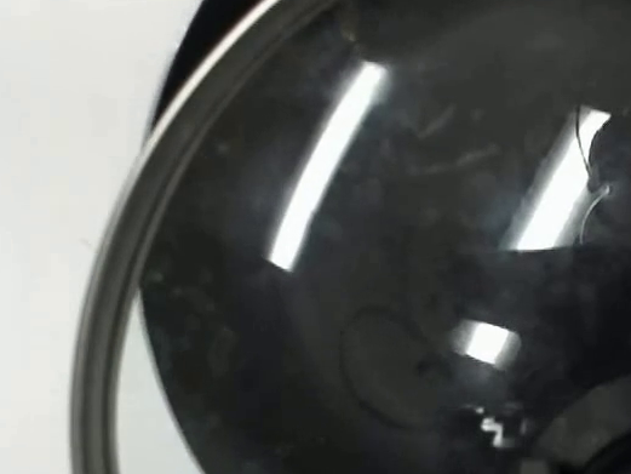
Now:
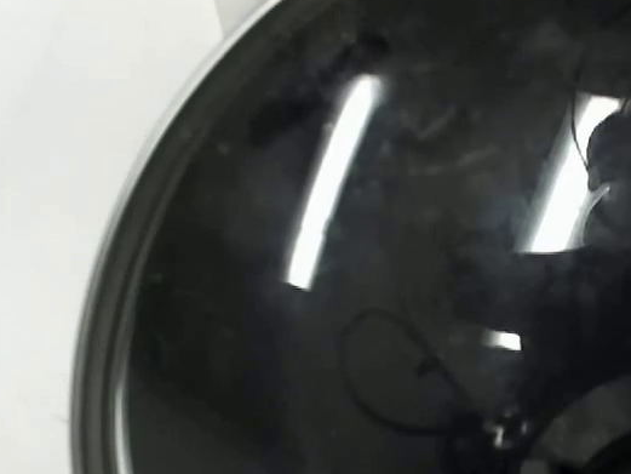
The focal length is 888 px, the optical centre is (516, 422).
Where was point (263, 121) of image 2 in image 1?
moved
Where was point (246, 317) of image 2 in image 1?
moved
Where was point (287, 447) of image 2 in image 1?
moved
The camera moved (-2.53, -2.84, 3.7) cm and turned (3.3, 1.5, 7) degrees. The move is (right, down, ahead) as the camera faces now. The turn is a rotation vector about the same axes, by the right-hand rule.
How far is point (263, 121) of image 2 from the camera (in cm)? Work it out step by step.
In image 1: it moved, so can't triangulate
Depth by eye ≈ 19.4 cm
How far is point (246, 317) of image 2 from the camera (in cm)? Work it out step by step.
In image 1: it moved, so can't triangulate
Depth by eye ≈ 20.7 cm
